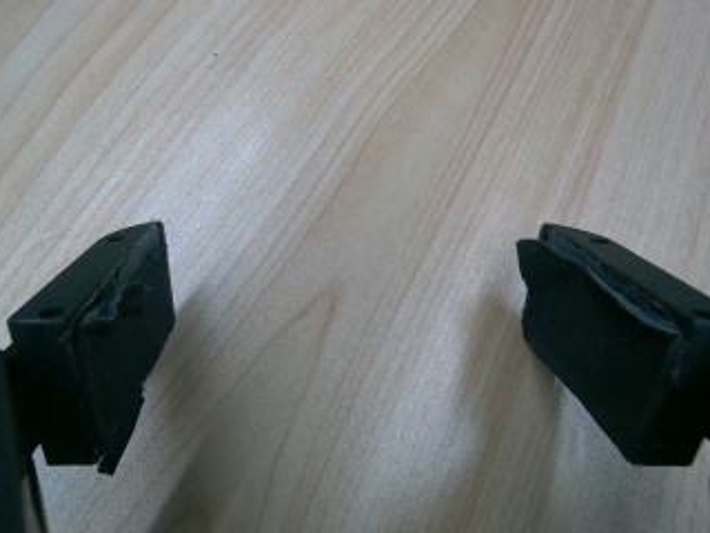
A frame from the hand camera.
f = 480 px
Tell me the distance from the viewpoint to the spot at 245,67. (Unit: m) 0.130m
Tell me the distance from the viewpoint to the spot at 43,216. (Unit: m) 0.106m
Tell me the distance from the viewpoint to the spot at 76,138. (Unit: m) 0.116m
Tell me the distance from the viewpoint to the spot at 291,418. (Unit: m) 0.093m
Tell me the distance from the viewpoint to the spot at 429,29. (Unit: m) 0.141m
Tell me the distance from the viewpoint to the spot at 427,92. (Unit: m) 0.131m
